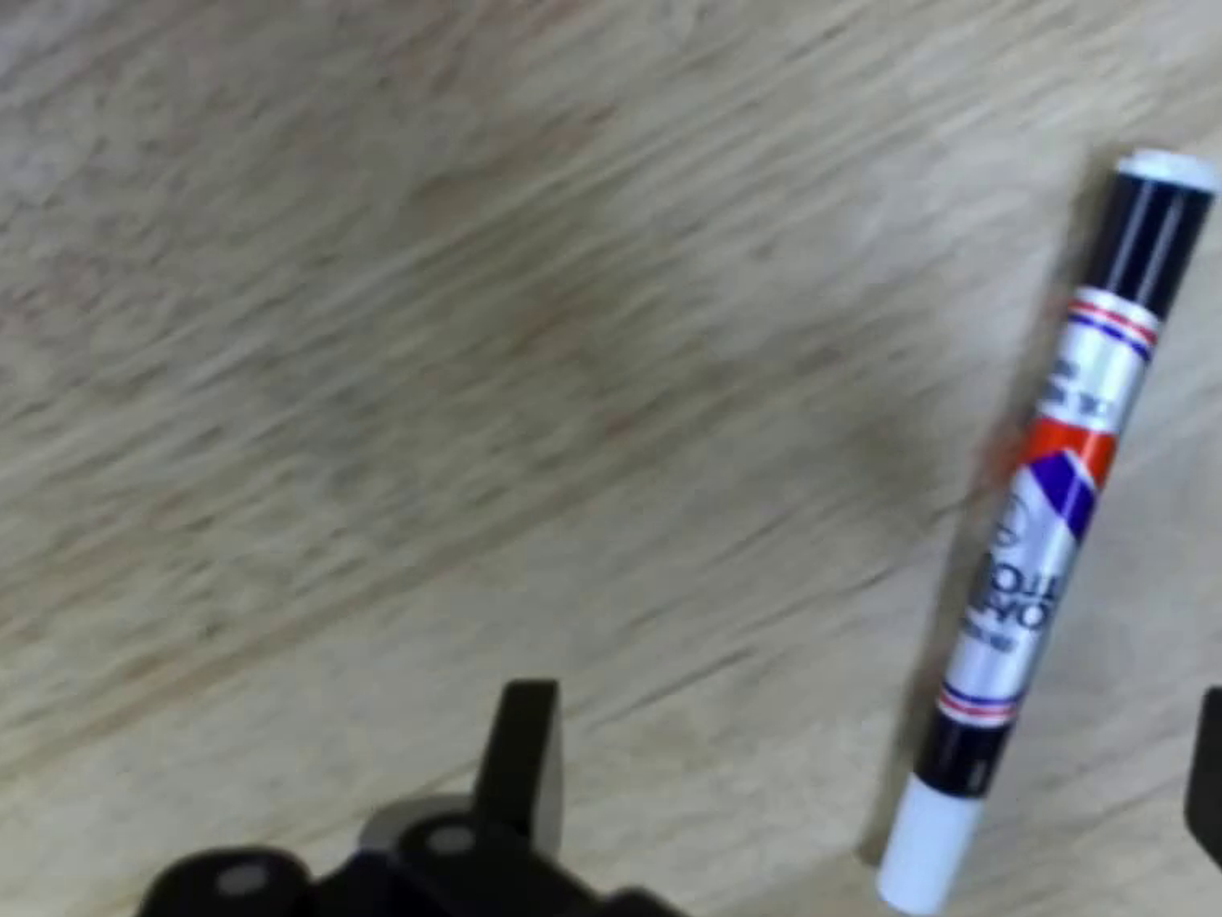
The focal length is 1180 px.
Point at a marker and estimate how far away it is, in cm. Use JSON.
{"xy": [1042, 497], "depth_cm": 20.7}
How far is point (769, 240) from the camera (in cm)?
19.8
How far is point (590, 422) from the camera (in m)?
0.21
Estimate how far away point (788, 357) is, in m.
0.21
